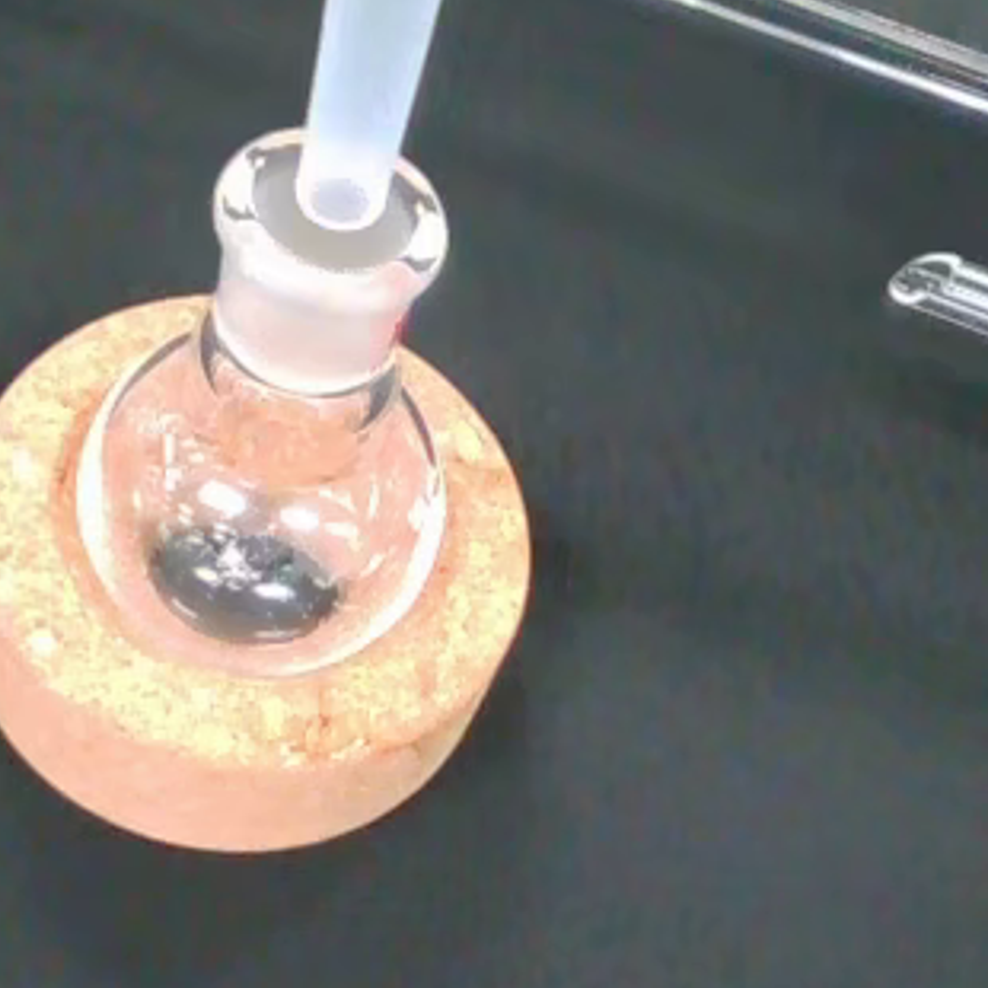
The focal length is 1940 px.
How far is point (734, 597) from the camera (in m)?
0.327
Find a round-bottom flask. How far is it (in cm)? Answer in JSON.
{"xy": [259, 473], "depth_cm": 25.2}
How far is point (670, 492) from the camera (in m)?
0.334
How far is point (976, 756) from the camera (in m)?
0.325
